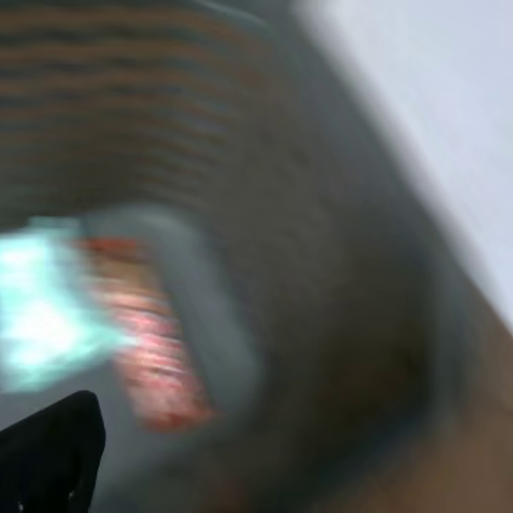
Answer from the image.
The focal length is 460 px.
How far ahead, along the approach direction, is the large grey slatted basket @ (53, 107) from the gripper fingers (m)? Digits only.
0.256

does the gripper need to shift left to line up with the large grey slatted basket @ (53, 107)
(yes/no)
Yes

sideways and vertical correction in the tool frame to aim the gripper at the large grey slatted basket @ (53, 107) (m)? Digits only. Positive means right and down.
[-0.183, -0.026]

